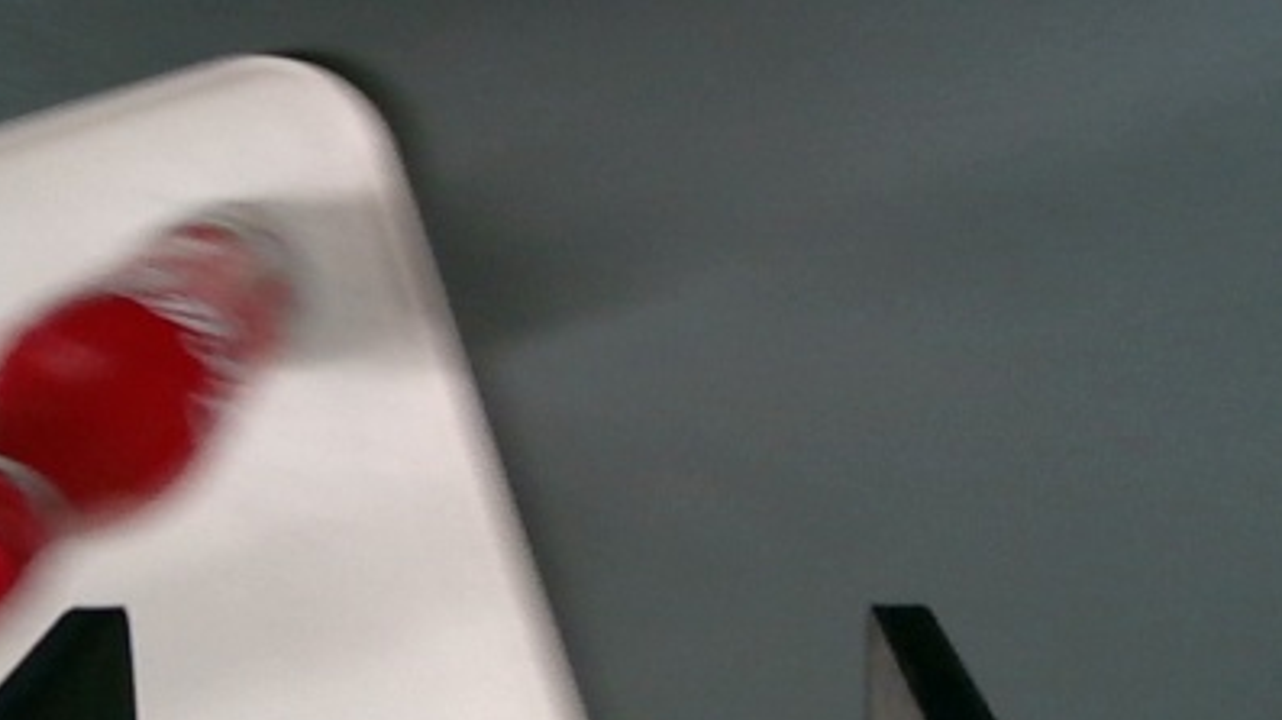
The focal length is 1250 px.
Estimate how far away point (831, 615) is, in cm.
38.8
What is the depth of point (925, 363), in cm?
37.4
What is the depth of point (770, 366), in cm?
37.2
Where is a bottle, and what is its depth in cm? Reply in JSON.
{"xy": [101, 398], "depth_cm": 22.8}
